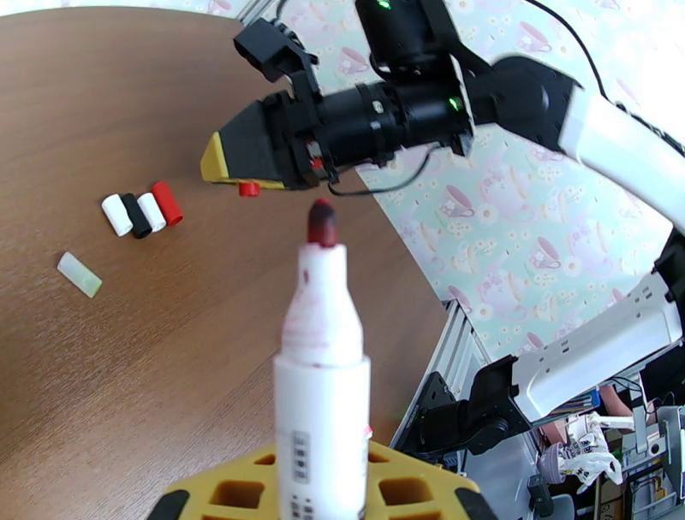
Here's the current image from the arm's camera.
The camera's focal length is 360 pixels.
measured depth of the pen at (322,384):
2 in
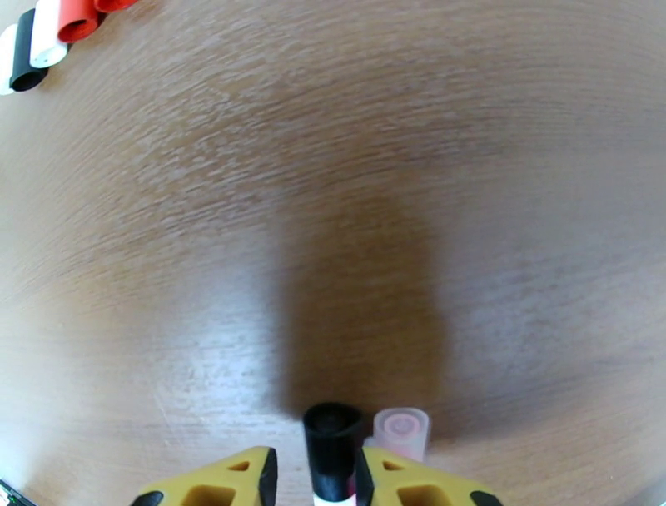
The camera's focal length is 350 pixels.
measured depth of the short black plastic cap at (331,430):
4 in
